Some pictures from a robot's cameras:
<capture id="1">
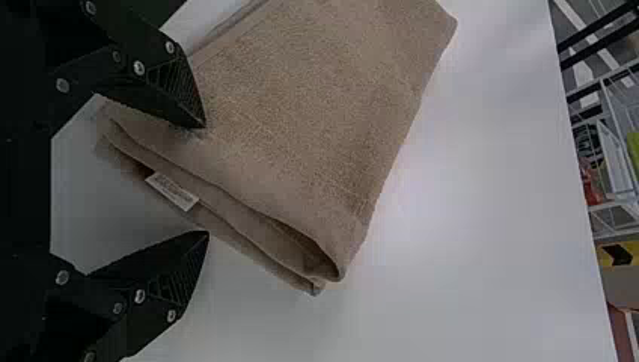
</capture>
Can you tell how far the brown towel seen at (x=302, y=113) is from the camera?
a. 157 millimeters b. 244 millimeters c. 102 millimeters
b
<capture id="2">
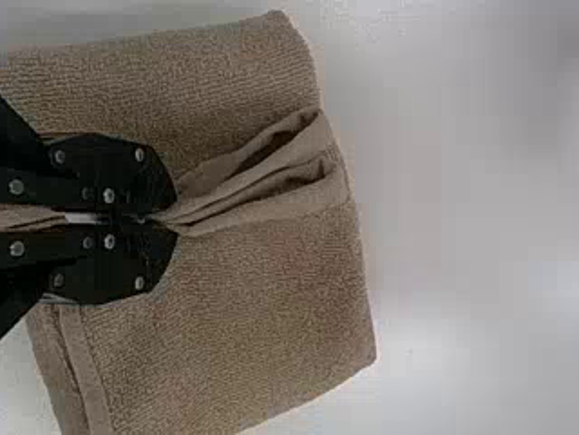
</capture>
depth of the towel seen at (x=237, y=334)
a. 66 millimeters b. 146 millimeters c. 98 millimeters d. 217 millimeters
d
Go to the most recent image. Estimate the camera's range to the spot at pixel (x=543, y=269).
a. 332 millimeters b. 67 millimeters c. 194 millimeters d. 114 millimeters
a
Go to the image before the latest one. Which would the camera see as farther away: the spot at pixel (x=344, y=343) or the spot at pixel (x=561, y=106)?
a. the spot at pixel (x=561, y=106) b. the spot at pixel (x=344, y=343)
a
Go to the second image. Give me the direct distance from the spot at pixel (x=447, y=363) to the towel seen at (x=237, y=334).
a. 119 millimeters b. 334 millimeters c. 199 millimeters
c
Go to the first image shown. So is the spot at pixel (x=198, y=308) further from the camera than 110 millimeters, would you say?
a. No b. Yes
b
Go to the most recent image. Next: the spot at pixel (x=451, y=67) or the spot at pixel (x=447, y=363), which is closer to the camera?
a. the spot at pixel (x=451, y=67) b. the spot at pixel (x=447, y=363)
a
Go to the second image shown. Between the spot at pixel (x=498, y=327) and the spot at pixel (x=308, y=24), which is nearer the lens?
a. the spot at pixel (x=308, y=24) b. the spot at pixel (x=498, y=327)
a
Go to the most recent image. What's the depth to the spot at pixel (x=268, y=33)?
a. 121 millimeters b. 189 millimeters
b
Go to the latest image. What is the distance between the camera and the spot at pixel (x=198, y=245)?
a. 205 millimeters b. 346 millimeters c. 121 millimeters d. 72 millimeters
a
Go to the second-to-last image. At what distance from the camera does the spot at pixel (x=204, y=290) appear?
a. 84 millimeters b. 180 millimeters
b
